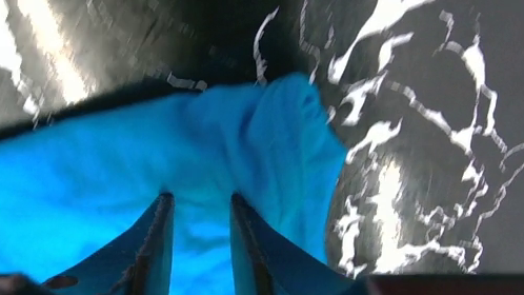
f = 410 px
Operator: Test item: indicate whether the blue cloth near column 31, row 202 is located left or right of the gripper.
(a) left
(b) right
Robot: a
